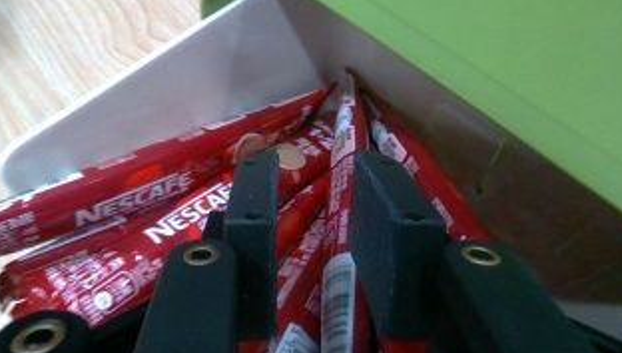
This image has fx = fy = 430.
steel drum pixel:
steel drum not found
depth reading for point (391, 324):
0.078 m
